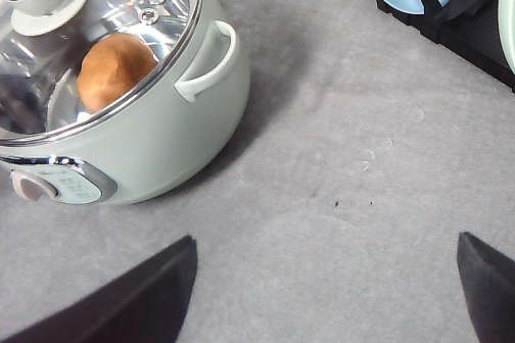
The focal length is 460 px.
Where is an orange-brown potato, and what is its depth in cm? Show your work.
Position in the image: (120, 60)
Opposite edges: (78, 90), (146, 44)
Apparent span = sqrt((146 - 78)^2 + (90 - 44)^2) = 82 px
Physical span ≈ 7.9 cm
Depth = focal length * physical span / apparent span = 460 * 7.9 / 82 = 44.3 cm
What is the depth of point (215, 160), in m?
0.473
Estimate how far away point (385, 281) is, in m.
0.371
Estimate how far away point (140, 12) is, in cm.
50.0
